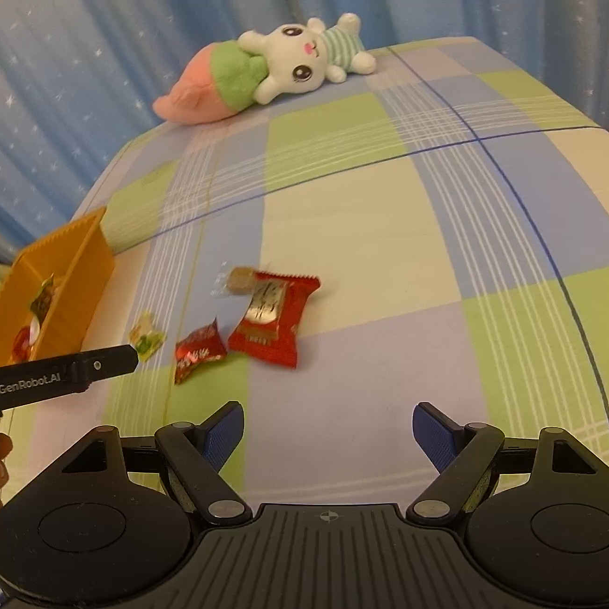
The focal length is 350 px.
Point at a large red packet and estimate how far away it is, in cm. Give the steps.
Pixel: (271, 319)
Edges: (260, 358), (284, 275)
Size in pixels = sqrt((284 - 260)**2 + (358 - 275)**2) = 86 px
True size ~ 5.7 cm
Depth = focal length * true size / size in pixels = 350 * 5.7 / 86 = 23.2 cm
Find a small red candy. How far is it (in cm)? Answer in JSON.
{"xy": [197, 352], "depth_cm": 23.8}
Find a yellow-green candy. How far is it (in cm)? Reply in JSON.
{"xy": [147, 338], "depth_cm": 26.9}
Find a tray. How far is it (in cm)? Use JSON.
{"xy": [91, 263], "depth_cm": 31.3}
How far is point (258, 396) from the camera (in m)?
0.22
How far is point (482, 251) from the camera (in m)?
0.23
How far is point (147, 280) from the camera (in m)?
0.32
